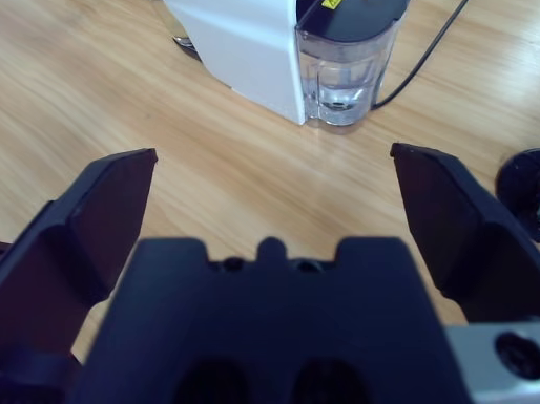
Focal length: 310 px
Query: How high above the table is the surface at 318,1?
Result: It's 167mm up.
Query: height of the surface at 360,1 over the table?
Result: It's 166mm up.
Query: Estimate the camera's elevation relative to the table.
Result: It's 367mm up.
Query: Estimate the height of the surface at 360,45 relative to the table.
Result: It's 162mm up.
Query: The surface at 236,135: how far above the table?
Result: Its height is 0mm.
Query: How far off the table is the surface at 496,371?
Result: Its height is 314mm.
